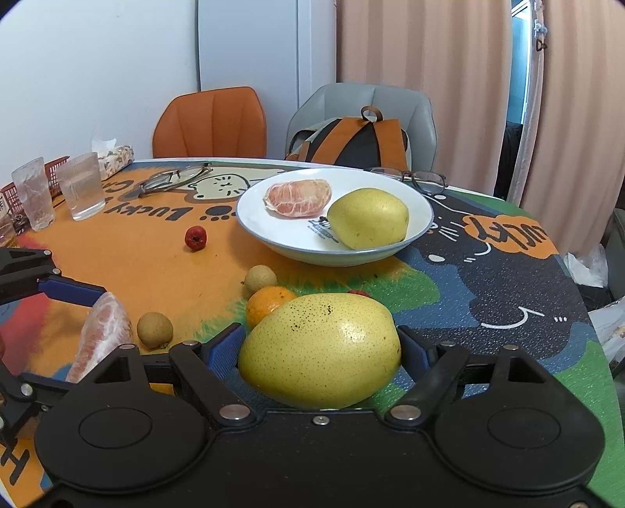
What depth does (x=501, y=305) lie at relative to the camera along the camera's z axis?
0.222 metres

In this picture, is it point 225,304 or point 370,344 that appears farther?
point 225,304

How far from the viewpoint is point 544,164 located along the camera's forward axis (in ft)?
3.761

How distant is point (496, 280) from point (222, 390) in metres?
0.274

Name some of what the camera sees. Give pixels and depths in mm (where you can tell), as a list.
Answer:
- backpack (352, 136): 741 mm
- red basket (58, 166)
- colourful cat mat (487, 281): 250 mm
- large yellow pear (320, 351): 102 mm

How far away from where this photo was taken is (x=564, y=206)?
47.67 inches

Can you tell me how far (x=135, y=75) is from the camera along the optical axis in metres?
0.759

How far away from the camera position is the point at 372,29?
111.8cm

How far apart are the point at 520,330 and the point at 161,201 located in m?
0.487

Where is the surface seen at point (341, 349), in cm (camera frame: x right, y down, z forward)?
(0.8, 3.4, 10.3)

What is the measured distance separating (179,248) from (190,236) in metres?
0.028

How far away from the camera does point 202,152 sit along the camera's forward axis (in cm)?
106.3

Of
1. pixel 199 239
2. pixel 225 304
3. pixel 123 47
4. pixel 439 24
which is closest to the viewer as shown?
pixel 225 304

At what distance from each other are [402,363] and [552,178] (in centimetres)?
168.4

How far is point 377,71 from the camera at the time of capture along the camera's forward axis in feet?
4.077

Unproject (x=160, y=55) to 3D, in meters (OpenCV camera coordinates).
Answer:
(-0.645, -0.816, 0.826)

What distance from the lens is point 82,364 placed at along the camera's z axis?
115 millimetres

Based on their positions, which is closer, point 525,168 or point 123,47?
point 123,47
